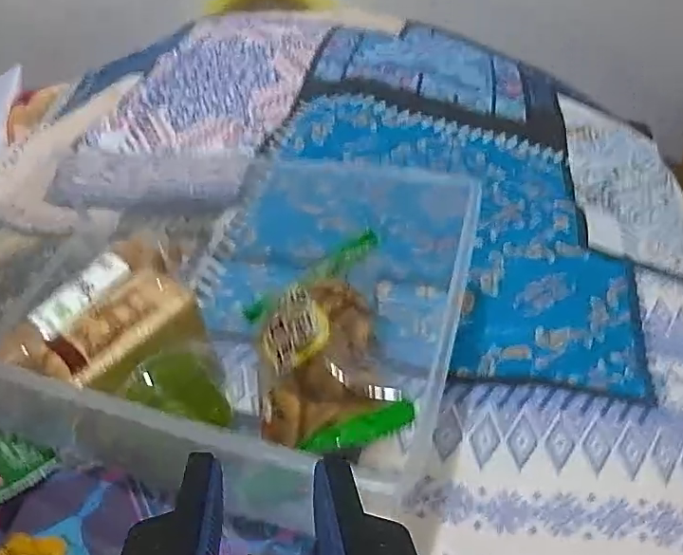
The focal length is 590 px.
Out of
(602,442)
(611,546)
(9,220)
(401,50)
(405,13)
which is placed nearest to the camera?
(611,546)

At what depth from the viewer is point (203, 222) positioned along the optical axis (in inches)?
14.79

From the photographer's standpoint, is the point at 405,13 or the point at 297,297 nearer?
the point at 297,297

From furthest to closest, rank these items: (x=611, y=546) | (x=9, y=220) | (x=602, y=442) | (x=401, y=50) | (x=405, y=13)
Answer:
(x=405, y=13), (x=401, y=50), (x=9, y=220), (x=602, y=442), (x=611, y=546)

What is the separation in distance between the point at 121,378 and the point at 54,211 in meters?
0.255

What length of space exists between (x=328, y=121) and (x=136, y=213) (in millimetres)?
161

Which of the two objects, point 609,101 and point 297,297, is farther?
point 609,101

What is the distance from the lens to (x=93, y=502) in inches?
8.92

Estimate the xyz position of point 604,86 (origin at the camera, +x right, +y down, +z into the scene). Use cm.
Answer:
(64.7, -46.7, 127.4)

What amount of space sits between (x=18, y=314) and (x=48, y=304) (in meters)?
0.069

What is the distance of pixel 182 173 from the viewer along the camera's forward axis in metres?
0.426

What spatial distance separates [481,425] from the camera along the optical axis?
25.7cm

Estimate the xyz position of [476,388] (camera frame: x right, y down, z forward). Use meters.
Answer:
(0.065, 0.052, 0.273)

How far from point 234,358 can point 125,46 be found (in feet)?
4.529

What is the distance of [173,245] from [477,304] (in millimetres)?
191

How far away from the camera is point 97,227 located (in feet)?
1.290

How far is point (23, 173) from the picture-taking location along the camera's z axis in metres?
0.444

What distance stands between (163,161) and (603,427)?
0.365 m

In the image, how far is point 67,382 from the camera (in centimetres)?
21.6

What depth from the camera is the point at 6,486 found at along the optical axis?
21.6cm

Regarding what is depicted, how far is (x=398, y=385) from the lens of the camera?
0.898 feet

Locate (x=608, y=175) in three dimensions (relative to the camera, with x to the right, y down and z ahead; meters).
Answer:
(0.217, -0.085, 0.437)
